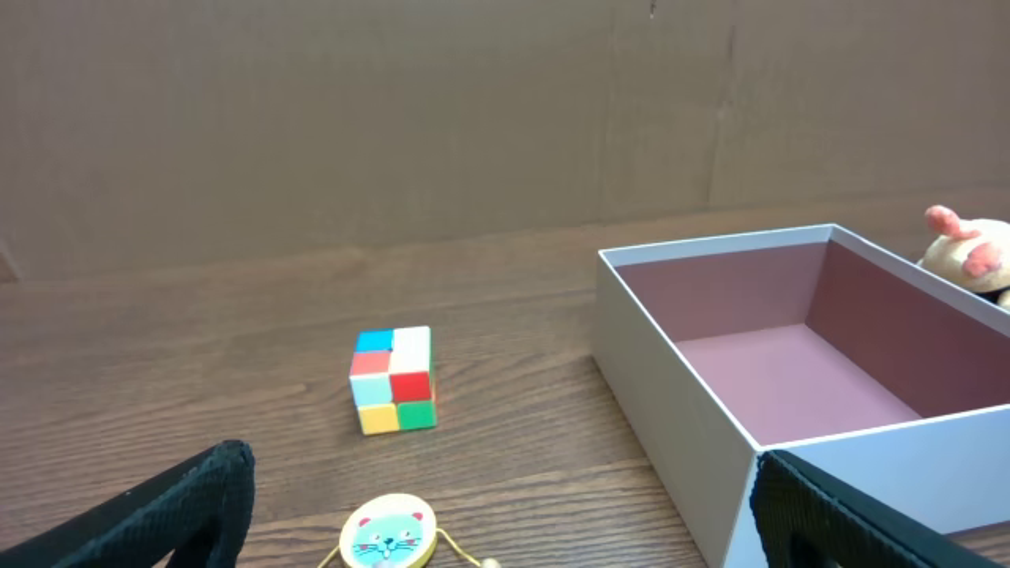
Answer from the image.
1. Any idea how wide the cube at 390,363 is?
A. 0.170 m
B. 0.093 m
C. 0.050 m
C
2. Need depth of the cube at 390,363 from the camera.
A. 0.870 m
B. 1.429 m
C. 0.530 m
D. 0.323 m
D
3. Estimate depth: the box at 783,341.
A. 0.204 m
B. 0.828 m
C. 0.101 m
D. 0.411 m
D
